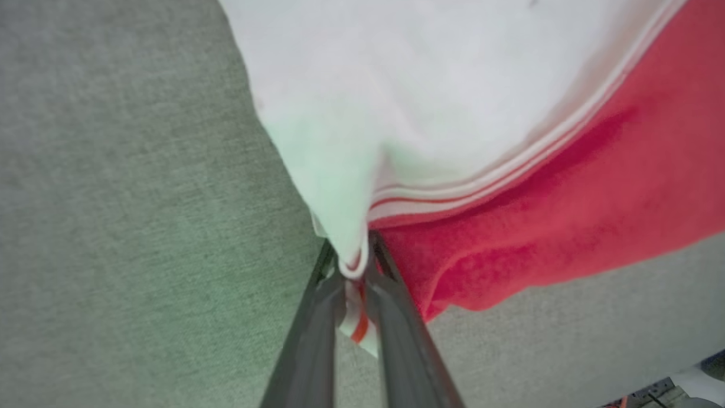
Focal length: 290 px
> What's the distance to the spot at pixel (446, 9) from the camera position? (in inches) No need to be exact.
approximately 3 inches
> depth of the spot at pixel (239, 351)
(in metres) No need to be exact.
approximately 0.10 metres
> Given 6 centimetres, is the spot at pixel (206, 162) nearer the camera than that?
no
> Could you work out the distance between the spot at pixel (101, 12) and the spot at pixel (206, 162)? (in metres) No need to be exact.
approximately 0.05 metres
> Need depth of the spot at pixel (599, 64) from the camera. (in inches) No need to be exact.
approximately 4 inches
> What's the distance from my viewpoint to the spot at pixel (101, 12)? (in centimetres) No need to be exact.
approximately 7 centimetres
